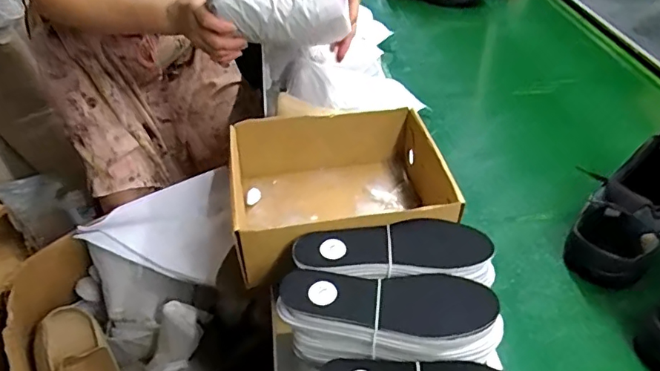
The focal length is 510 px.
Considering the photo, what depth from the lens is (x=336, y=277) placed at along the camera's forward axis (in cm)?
52.3

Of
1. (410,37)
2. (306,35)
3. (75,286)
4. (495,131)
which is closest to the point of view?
(306,35)

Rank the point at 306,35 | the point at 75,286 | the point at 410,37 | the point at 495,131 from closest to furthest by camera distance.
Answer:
the point at 306,35, the point at 495,131, the point at 75,286, the point at 410,37

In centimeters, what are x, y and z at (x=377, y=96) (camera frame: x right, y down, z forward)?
(8.7, -16.1, 92.3)

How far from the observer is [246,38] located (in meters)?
0.76

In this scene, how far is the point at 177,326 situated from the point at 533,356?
597mm

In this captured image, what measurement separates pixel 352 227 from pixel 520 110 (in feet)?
1.94

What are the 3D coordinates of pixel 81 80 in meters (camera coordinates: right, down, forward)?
(-0.519, -0.219, 1.060)

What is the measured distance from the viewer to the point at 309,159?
75.0cm

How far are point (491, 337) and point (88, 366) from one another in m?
0.77

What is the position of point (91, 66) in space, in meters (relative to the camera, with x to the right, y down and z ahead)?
(-0.492, -0.246, 1.048)

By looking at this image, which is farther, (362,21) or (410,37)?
(410,37)

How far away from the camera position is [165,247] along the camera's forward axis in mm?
1049

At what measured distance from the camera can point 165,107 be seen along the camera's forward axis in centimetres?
122.9

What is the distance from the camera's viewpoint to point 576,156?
88.6 centimetres

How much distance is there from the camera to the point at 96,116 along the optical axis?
43.06 inches

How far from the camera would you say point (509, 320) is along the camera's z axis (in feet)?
2.03

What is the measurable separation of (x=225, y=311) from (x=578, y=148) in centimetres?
71.2

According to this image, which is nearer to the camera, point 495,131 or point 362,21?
point 495,131

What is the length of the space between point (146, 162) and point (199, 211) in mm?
187

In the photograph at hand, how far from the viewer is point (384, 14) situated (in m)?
1.31

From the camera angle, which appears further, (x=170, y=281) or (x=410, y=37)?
(x=410, y=37)

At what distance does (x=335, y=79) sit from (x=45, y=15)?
0.54 m
